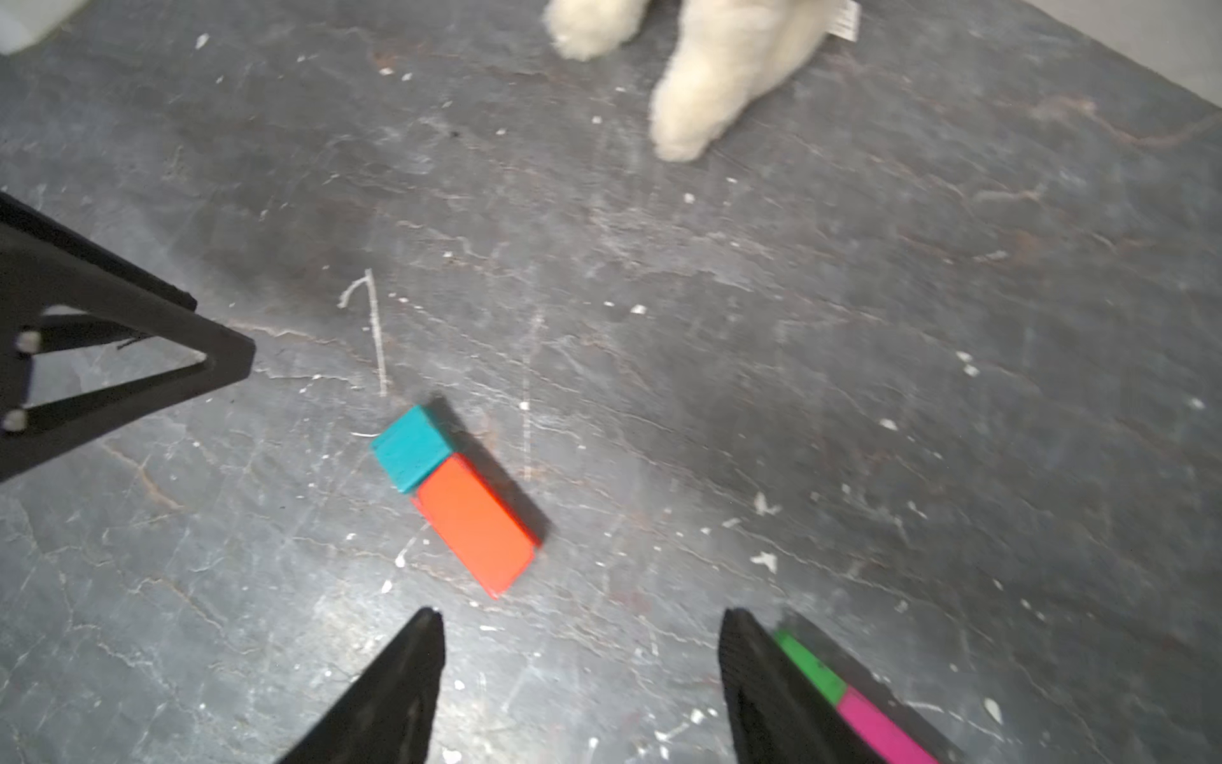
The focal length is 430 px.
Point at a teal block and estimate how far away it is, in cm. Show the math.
Pixel: (414, 449)
Edge pixels: (385, 469), (438, 429)
Size in the image = sqrt((438 - 385)^2 + (469 - 429)^2) = 66 px
Physical size: about 3.0 cm
Distance = focal length * physical size / size in the image = 430 * 3.0 / 66 = 19.5 cm
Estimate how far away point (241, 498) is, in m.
0.22
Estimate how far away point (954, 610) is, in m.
0.20
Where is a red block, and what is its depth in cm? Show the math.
Pixel: (468, 516)
Edge pixels: (431, 474), (519, 574)
Size in the image = sqrt((519 - 431)^2 + (574 - 474)^2) = 133 px
Physical size: about 6.0 cm
Distance = focal length * physical size / size in the image = 430 * 6.0 / 133 = 19.4 cm
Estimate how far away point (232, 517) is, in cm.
22.1
